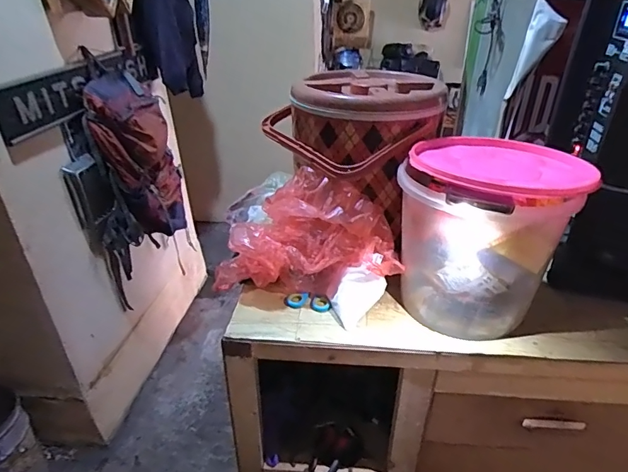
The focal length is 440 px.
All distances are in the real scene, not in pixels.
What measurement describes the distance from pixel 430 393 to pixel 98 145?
1.333 meters

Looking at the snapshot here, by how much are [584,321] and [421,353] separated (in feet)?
0.975

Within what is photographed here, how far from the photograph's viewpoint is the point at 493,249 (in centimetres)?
58.3

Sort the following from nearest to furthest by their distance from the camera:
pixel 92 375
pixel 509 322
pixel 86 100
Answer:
1. pixel 509 322
2. pixel 86 100
3. pixel 92 375

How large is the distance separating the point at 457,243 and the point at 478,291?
3.17 inches

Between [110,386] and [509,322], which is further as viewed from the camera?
[110,386]

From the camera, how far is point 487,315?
2.112 ft

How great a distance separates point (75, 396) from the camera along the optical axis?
1.665 m

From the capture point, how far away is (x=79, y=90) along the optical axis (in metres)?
1.468

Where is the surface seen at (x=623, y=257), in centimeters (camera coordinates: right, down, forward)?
(49.6, 3.4, 68.8)

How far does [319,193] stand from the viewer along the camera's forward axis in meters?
0.710

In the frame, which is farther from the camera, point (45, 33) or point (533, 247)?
point (45, 33)

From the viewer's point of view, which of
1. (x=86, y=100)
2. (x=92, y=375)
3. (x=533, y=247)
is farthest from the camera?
(x=92, y=375)

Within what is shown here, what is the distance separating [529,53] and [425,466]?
3.190 feet

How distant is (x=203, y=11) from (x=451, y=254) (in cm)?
252.1

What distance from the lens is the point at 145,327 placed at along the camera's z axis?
1972mm

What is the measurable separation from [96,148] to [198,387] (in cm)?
105.3

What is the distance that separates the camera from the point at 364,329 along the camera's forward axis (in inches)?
27.35

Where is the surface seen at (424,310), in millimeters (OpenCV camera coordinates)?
(175, 119, 691)

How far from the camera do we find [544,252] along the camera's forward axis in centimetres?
60.6

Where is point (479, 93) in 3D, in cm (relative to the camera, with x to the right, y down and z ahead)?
(52.5, -44.6, 141.1)

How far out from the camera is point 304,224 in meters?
0.768

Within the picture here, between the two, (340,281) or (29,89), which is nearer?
(340,281)
